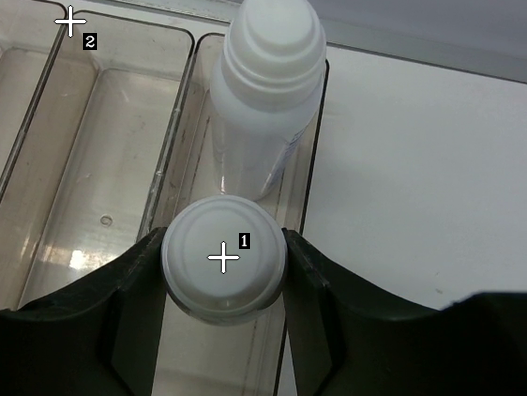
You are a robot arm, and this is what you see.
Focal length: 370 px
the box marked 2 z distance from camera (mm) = 219
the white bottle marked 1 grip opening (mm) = 39
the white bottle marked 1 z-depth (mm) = 111
